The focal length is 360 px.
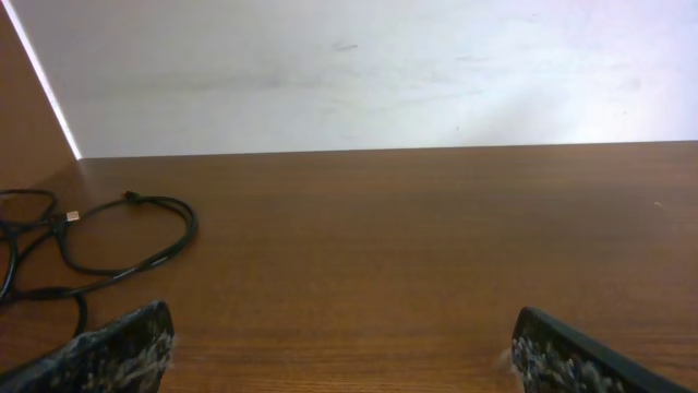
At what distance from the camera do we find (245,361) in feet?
0.915

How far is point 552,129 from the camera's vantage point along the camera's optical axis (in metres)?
0.591

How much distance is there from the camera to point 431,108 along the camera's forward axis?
58.5cm

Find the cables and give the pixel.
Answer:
(154,262)

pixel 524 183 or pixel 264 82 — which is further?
pixel 264 82

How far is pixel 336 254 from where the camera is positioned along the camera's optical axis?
386 mm

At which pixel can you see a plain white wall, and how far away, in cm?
(382,66), 55.7 cm

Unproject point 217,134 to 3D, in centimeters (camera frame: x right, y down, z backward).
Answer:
(-23.6, -11.1, -63.2)

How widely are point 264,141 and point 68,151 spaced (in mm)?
367

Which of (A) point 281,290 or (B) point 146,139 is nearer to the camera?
(A) point 281,290

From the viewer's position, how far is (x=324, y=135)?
622 mm

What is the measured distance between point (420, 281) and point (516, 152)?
35.3 centimetres

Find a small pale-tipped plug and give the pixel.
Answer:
(72, 216)

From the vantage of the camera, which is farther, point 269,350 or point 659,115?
point 659,115

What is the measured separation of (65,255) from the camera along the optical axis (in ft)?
1.333

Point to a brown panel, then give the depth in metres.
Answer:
[27, 99], 0.571 metres

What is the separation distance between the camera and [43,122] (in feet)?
1.958

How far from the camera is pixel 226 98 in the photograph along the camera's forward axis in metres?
0.598

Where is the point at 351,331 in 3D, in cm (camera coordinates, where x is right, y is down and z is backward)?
(0.2, 11.3, -29.8)

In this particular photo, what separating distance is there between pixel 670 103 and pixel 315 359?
26.21 inches

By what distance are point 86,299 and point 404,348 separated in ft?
1.019
